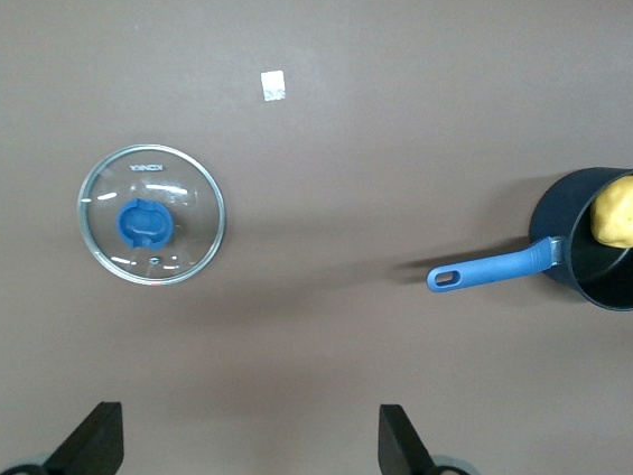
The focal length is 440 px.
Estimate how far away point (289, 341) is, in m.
0.566
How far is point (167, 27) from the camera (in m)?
0.473
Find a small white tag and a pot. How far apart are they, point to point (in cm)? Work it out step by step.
Small white tag: pixel (272, 85), depth ~ 49.6 cm
Pot: pixel (590, 254), depth ~ 54.4 cm
Gap across the image ~ 44.6 cm
Depth gap = 54.4 - 49.6 = 4.8 cm
Distance = sqrt(gap across the image**2 + depth gap**2) = sqrt(44.6**2 + 4.8**2) = 44.9 cm
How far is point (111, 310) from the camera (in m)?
0.539
